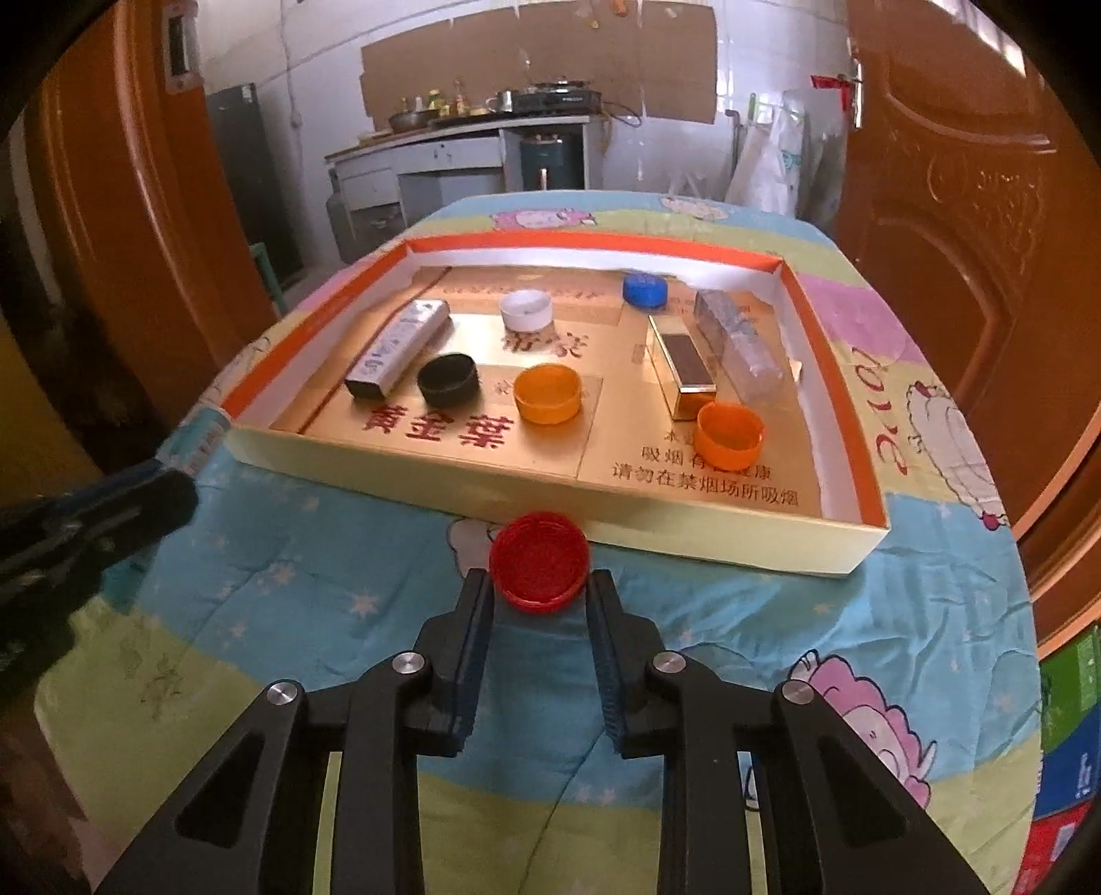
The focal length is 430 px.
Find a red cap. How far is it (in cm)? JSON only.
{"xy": [541, 563], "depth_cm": 12.8}
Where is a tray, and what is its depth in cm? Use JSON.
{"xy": [757, 544], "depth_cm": 12.1}
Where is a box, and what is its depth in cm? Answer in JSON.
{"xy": [833, 551], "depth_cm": 11.2}
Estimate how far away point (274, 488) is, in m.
0.175
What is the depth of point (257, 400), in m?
0.199
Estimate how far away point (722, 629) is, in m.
0.119
